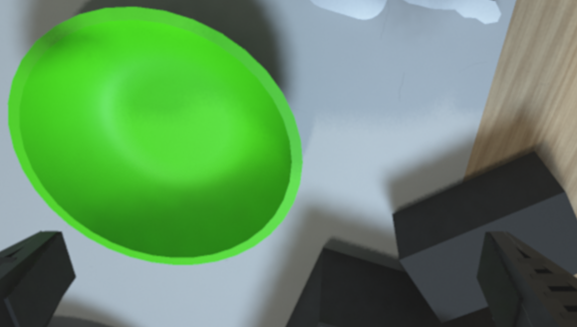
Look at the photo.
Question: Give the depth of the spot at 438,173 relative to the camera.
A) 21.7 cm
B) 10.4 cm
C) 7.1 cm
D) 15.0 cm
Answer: D

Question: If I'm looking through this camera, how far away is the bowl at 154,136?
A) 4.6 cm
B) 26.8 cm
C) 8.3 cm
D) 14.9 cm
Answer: D

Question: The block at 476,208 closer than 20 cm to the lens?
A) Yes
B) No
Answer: A

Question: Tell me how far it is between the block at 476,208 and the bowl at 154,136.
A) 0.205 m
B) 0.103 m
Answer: B

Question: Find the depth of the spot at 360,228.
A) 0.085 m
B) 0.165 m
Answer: B

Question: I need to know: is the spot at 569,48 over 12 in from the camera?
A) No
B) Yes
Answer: A

